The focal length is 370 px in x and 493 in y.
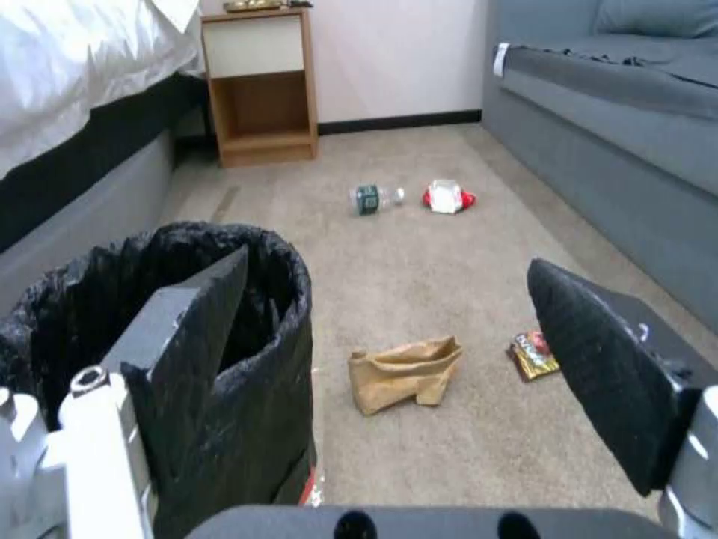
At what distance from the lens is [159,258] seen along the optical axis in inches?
16.01

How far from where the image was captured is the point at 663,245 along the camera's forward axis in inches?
29.04

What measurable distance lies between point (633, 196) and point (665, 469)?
36.16 inches

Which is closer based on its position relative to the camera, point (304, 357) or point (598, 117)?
point (304, 357)

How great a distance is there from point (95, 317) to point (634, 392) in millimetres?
431

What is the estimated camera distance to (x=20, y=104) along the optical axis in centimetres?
58.4

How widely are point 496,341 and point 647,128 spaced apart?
1.523ft

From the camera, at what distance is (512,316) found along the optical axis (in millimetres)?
735

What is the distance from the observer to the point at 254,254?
0.40 m

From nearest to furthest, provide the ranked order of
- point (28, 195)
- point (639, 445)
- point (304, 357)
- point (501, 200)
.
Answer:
point (639, 445) < point (304, 357) < point (28, 195) < point (501, 200)

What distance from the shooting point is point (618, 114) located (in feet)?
2.69

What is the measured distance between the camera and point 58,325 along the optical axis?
328 millimetres

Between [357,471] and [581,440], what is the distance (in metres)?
0.33

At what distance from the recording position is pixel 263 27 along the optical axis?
1.34 m

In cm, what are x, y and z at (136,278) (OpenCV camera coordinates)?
(-24.1, 0.8, 39.5)

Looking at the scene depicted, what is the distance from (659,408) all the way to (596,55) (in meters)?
1.10

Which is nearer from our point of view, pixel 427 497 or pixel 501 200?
pixel 427 497

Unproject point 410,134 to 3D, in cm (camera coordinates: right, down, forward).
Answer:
(24.8, -47.8, 173.5)

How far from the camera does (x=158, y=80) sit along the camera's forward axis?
109.7 centimetres

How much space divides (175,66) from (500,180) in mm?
1119

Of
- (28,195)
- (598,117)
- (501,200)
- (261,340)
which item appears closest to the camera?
(261,340)

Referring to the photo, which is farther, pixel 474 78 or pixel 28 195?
pixel 474 78

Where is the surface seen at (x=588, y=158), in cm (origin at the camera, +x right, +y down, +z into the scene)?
(60.3, -21.6, 94.9)
